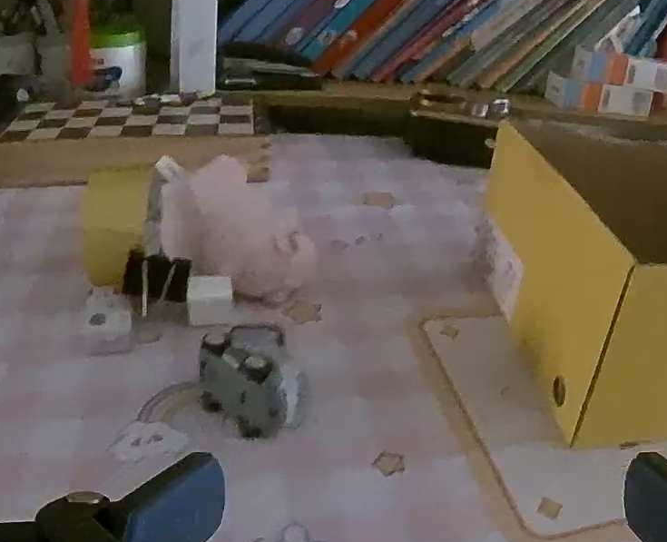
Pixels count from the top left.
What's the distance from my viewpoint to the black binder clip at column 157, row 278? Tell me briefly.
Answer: The black binder clip at column 157, row 278 lies at roughly 0.412 m from the camera.
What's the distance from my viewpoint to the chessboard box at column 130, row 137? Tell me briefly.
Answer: The chessboard box at column 130, row 137 lies at roughly 0.601 m from the camera.
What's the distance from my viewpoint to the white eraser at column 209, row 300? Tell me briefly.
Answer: The white eraser at column 209, row 300 lies at roughly 0.419 m from the camera.
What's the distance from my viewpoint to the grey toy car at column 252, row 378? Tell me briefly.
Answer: The grey toy car at column 252, row 378 lies at roughly 0.334 m from the camera.
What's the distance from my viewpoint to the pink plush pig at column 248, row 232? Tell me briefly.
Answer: The pink plush pig at column 248, row 232 lies at roughly 0.437 m from the camera.
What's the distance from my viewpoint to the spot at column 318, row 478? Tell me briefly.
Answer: The spot at column 318, row 478 lies at roughly 0.326 m from the camera.
